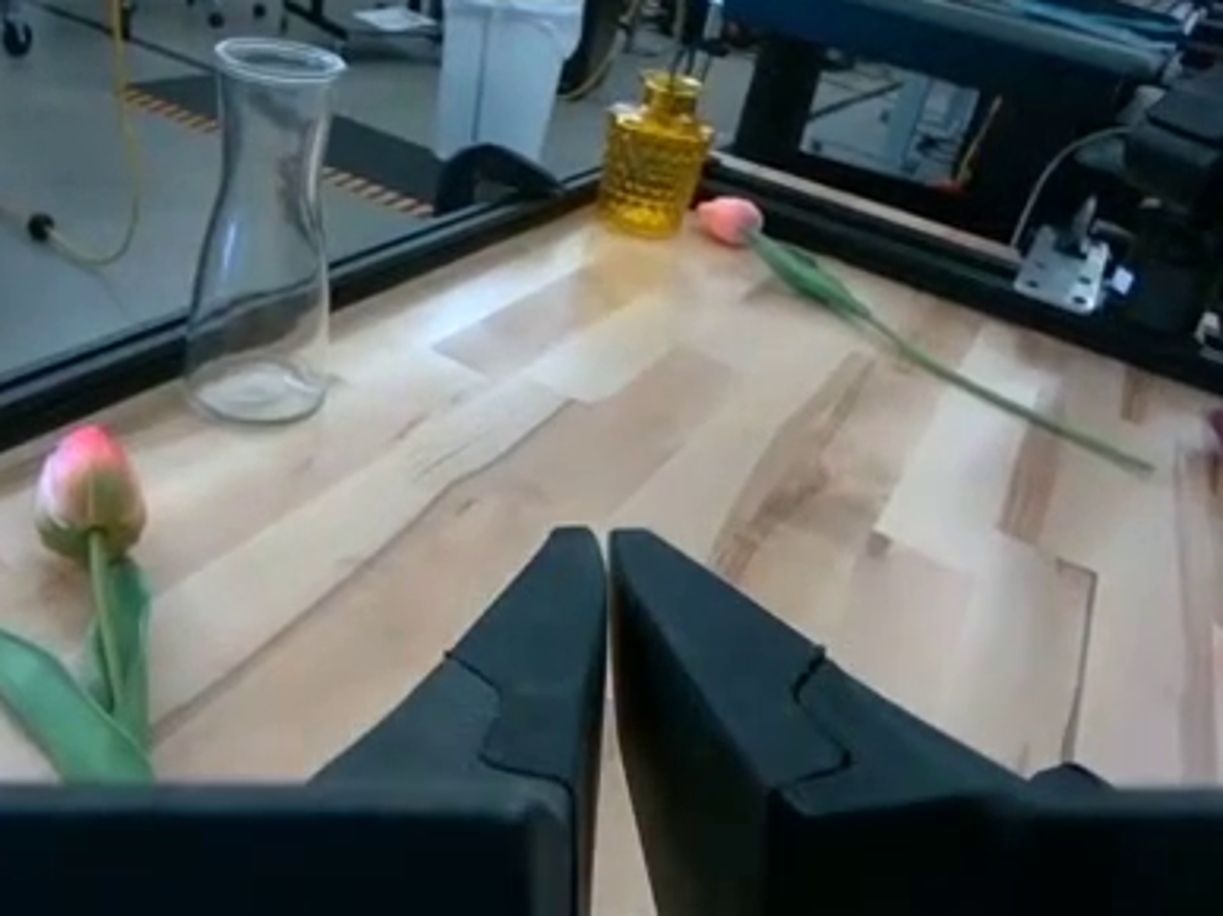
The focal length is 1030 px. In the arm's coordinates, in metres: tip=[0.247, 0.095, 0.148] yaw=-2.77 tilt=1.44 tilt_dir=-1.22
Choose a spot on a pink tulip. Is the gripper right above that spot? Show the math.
Pink tulip: pixel (86, 491)
Where the gripper would land: below the image
Error right in the image ~ -0.121 m
Error up in the image ~ 0.176 m
Image right, in the arm's axes = (cos(yaw), sin(yaw)) = (cos(-2.77), sin(-2.77)) = (-0.932, -0.363)
Image up, in the arm's axes = (-sin(yaw), cos(yaw)) = (0.363, -0.932)
Move = error right * image right + error up * image up = -0.121 * (-0.932, -0.363) + 0.176 * (0.363, -0.932) = (0.177, -0.120) m
Goal = tip + move = (0.247, 0.095) + (0.177, -0.120) = (0.424, -0.025) m
Distance to move = sqrt(0.177**2 + (-0.120)**2) = 0.214 m
Lined up (within 0.02 m)? 0.214 >= 0.02, so no
